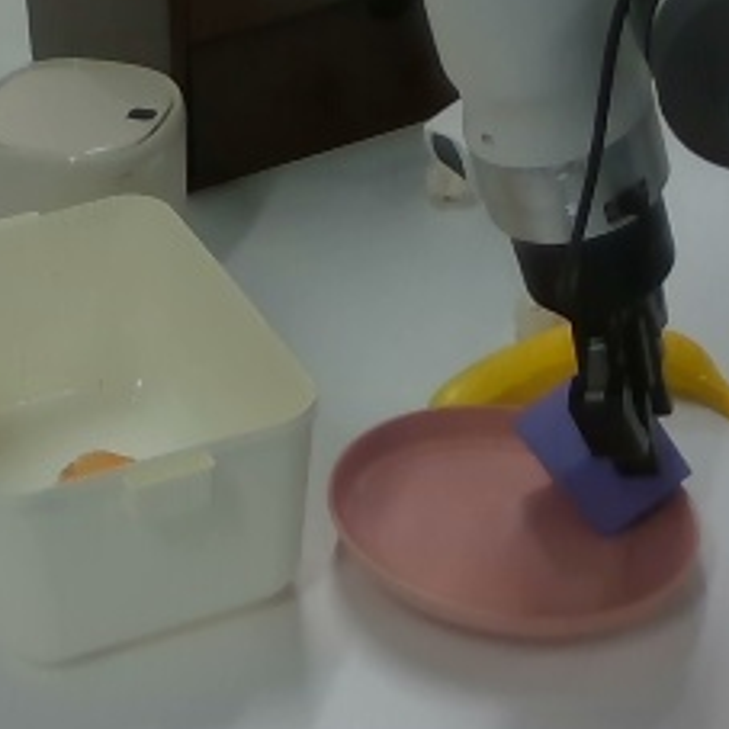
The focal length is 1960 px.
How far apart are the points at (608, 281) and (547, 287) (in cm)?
3.1
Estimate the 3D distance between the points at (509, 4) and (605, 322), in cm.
19.2
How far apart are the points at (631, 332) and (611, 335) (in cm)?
2.5
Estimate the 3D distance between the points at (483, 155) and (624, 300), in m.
0.105
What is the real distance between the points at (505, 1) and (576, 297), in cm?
17.6
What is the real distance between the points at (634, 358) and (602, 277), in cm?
6.7
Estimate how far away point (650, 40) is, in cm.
82.2
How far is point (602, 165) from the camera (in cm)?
89.0
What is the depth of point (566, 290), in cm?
95.0
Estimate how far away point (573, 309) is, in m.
0.957
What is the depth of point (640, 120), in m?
0.891
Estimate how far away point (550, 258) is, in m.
0.939
